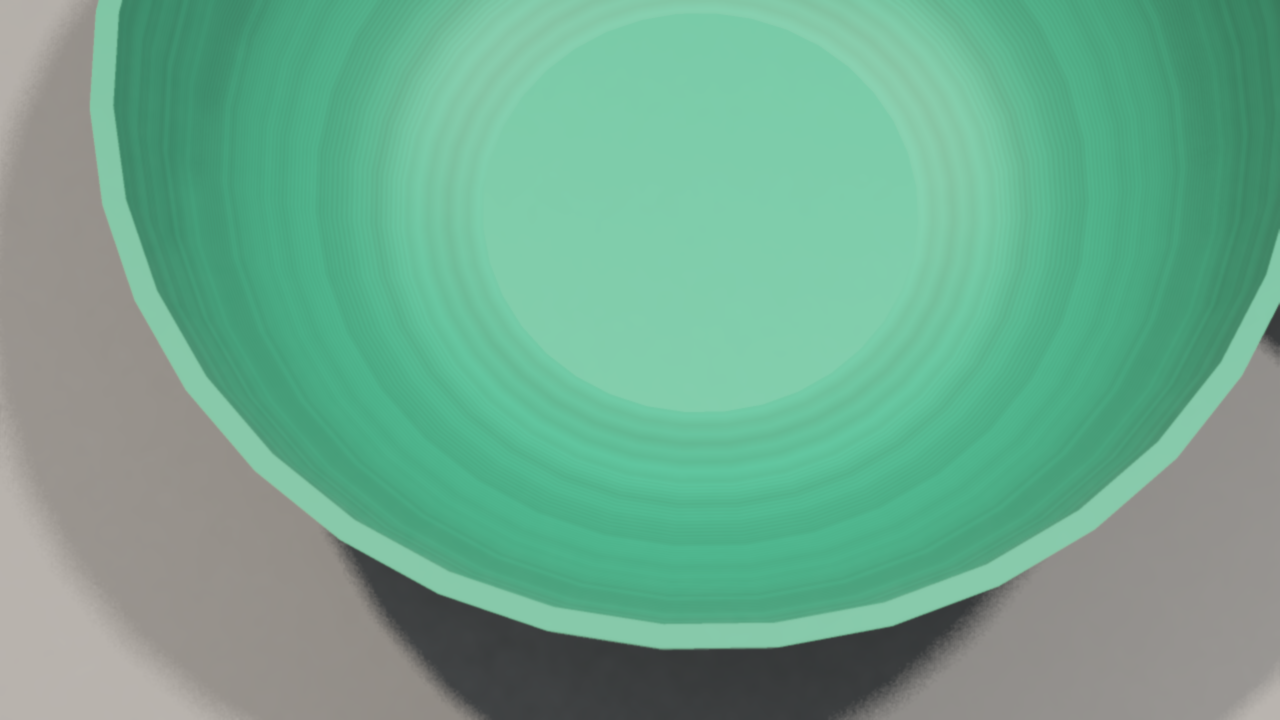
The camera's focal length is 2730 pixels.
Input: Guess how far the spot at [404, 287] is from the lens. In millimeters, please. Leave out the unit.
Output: 392
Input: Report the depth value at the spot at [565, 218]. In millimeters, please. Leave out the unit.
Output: 399
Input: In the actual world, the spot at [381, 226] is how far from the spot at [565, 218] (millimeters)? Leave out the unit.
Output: 27
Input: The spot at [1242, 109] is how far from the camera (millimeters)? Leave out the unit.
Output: 365
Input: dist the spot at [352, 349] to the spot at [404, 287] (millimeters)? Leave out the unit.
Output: 17
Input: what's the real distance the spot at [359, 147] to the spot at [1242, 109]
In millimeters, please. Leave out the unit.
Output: 125
